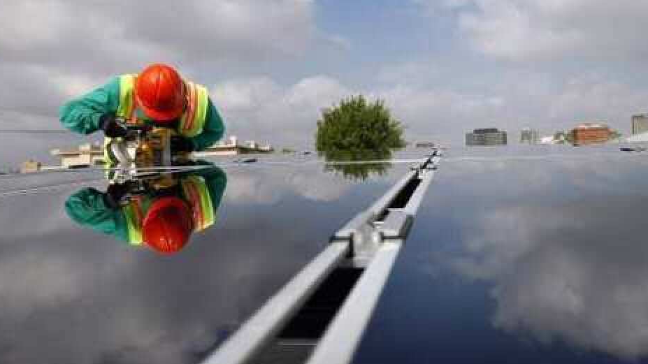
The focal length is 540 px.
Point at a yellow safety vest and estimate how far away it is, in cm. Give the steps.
Position in the image: (185, 120)
Opposite edges: (119, 96), (207, 113)
Apparent size = √((207 − 119)² + (113 − 96)²) = 90 px
Real size ≈ 45.3 cm
Depth = focal length × real size ÷ apparent size = 540 × 45.3 ÷ 90 = 271.8 cm
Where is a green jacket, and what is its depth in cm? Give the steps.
Position in the image: (108, 104)
Opposite edges: (63, 105), (224, 129)
Apparent size = √((224 − 63)² + (129 − 105)²) = 163 px
Real size ≈ 74.4 cm
Depth = focal length × real size ÷ apparent size = 540 × 74.4 ÷ 163 = 246.5 cm
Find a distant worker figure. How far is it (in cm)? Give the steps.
Position in the image: (149, 108)
Opposite edges: (66, 103), (219, 114)
Apparent size = √((219 − 66)² + (114 − 103)²) = 153 px
Real size ≈ 70.9 cm
Depth = focal length × real size ÷ apparent size = 540 × 70.9 ÷ 153 = 250.2 cm
